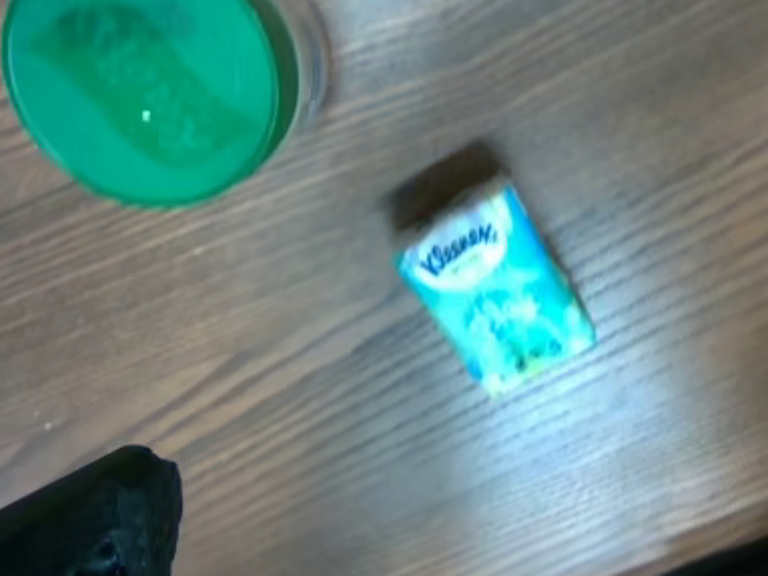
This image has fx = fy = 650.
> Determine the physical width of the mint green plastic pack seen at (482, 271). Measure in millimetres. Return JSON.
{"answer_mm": 48}
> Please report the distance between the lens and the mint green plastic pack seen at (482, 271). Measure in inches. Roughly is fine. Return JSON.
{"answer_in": 9}
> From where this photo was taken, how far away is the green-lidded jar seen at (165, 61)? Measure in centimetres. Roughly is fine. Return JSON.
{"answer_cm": 16}
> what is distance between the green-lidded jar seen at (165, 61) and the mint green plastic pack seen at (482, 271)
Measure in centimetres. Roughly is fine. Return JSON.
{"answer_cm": 12}
